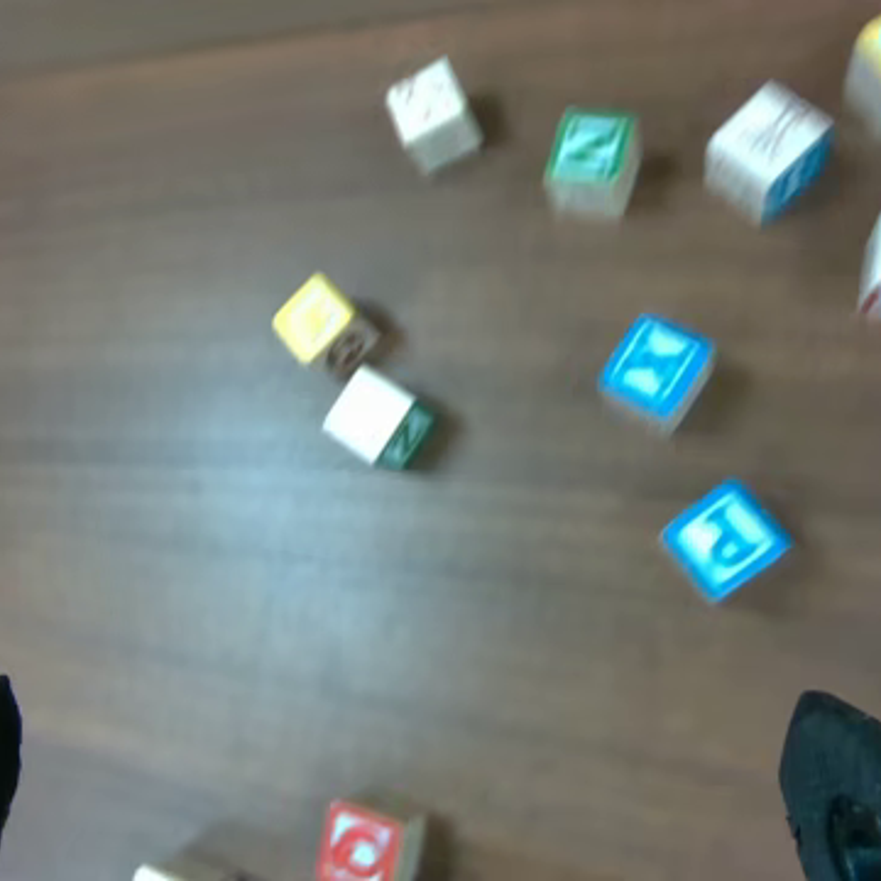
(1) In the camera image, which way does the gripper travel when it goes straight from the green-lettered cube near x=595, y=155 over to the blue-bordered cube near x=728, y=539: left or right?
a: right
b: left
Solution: a
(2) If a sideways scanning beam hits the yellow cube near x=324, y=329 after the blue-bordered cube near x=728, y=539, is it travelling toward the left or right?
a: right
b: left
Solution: b
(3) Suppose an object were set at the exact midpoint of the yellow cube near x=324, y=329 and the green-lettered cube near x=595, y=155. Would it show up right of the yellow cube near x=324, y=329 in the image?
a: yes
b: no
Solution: a
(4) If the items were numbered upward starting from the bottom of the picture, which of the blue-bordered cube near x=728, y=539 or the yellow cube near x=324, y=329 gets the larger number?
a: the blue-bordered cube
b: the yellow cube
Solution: b
